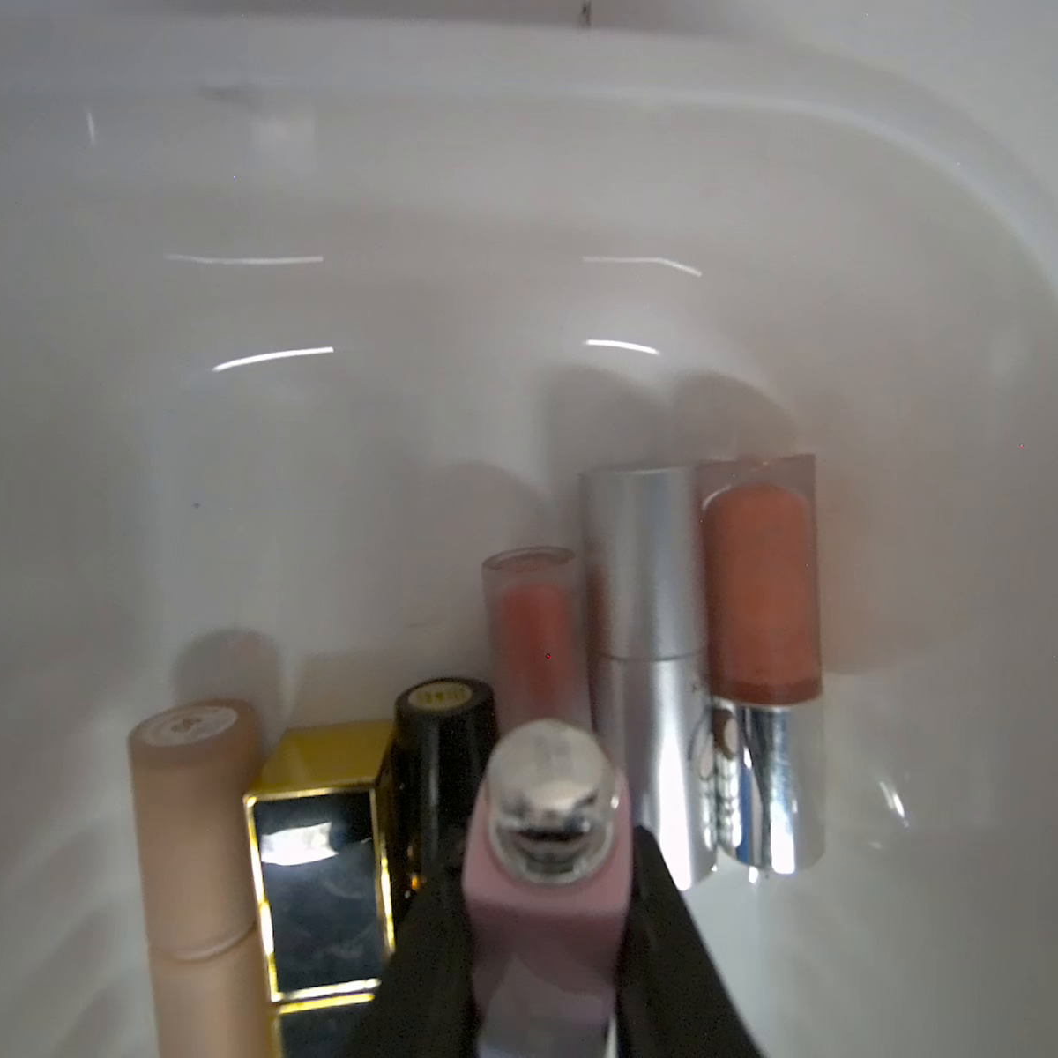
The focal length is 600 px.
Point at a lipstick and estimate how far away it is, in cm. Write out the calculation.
Position in the image: (761, 494)
Edges: (756, 460), (772, 870)
Apparent size = sqrt((772 - 756)^2 + (870 - 460)^2) = 410 px
Real size ≈ 7.5 cm
Distance from the camera = focal length * real size / apparent size = 600 * 7.5 / 410 = 11.0 cm
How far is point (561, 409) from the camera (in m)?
0.120
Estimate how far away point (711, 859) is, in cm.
11.6
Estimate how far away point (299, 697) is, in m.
0.122
